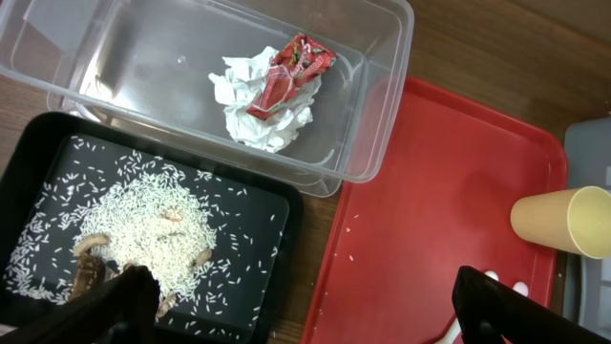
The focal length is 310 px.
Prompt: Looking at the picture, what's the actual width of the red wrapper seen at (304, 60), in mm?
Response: 41 mm

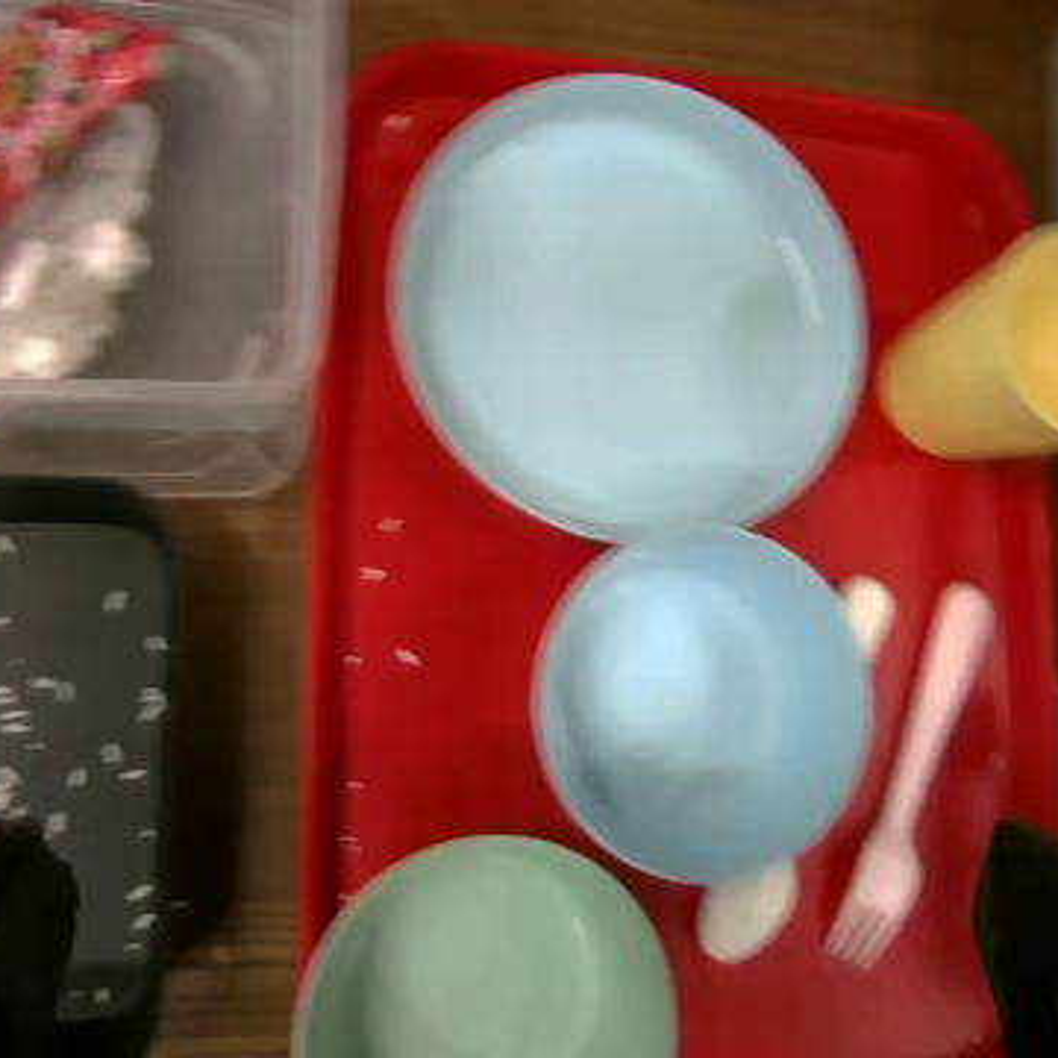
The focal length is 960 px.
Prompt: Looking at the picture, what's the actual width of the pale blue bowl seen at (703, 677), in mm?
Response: 118 mm

